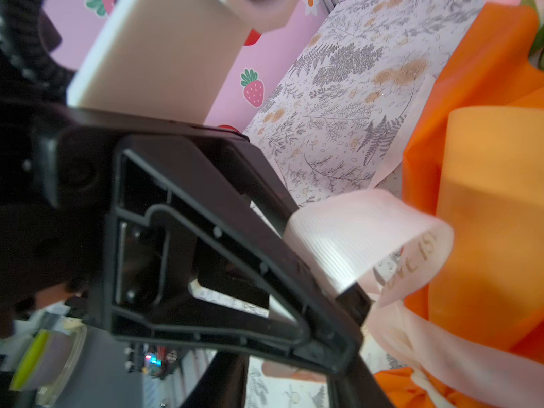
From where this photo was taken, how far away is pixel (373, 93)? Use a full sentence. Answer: Pixel (373, 93) appears at a camera distance of 34.0 cm.
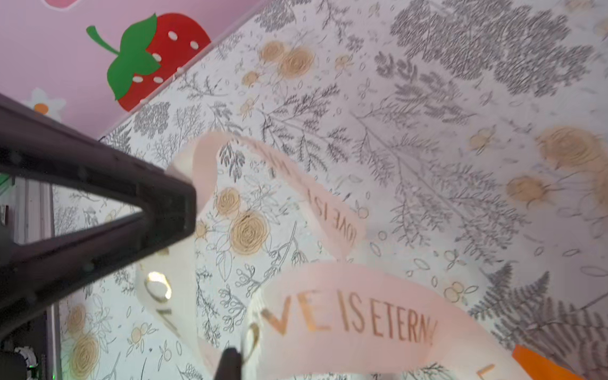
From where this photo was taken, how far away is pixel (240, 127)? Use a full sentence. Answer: Pixel (240, 127) appears at a camera distance of 37.9 cm.
